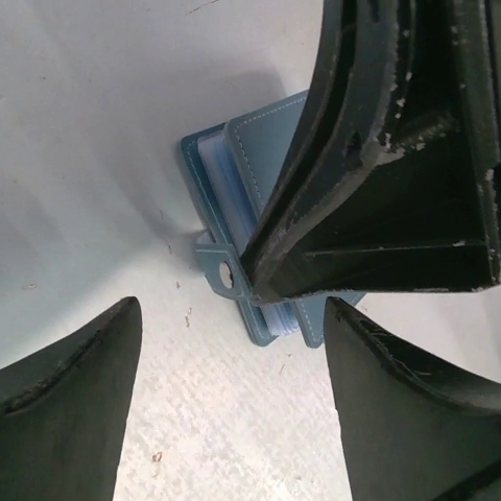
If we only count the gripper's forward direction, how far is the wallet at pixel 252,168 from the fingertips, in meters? Approximately 0.057 meters.
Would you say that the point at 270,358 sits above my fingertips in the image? No.
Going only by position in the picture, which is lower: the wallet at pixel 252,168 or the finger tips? The finger tips.
